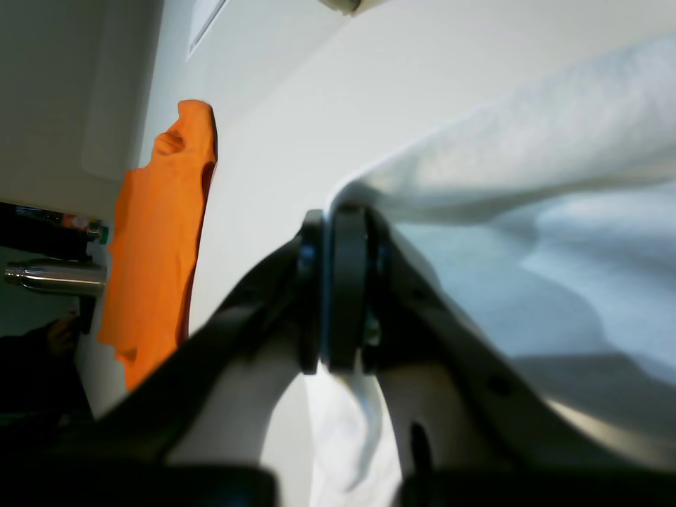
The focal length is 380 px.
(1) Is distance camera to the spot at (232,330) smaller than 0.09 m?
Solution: yes
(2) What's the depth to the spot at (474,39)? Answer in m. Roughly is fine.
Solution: 0.17
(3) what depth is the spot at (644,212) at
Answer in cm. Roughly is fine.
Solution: 11
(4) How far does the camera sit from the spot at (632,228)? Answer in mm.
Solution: 107
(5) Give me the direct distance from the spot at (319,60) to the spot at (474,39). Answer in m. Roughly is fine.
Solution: 0.14
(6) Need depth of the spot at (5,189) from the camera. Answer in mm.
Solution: 724
